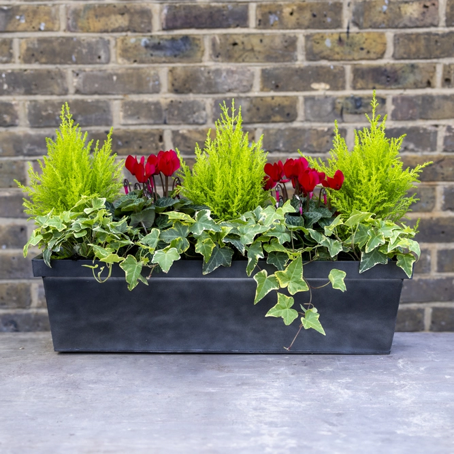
distance camera the dark grey planter near (215,310)
In feet, please. Tell me briefly. About 3.9 feet.
Checking: how far is the green leaf near (293,277) from my camera right now in feet? Tell me briefly. Depth: 3.8 feet.
Let me check the distance from the potted arrangement near (222,246) to the green leaf near (293,277). In feet, please. Answer in a sentence. It's about 0.4 feet.
Between the red brick near (65,50) and the potted arrangement, which is further from where the shot was taken? Answer in a sentence. The red brick, it's more distant.
